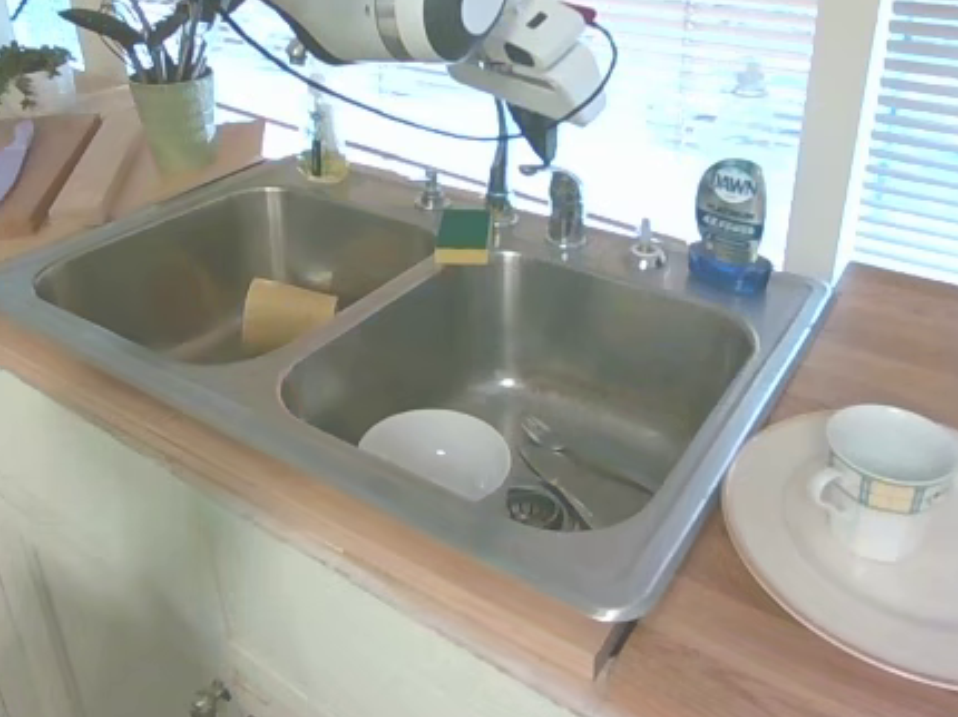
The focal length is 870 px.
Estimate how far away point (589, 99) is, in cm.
80.6
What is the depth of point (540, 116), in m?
0.889
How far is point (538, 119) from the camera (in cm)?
88.8
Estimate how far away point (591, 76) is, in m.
0.800
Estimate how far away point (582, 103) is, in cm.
80.3
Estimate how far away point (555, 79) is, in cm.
78.2
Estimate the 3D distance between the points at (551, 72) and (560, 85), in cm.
1.4
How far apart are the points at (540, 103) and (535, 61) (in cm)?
8.1
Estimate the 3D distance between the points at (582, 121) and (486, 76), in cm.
12.7
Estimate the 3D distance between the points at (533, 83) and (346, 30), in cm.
19.8
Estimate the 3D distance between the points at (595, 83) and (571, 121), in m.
0.042
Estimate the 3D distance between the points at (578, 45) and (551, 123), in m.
0.130
